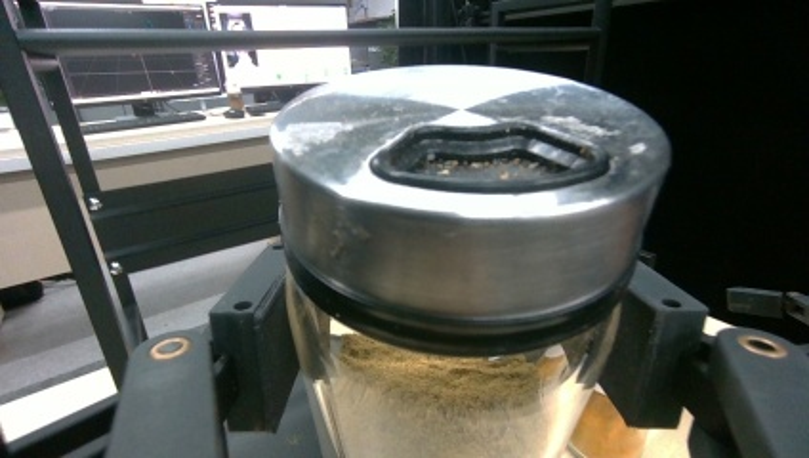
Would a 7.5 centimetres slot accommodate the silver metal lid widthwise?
Yes.
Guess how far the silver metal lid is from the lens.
5.0 centimetres.
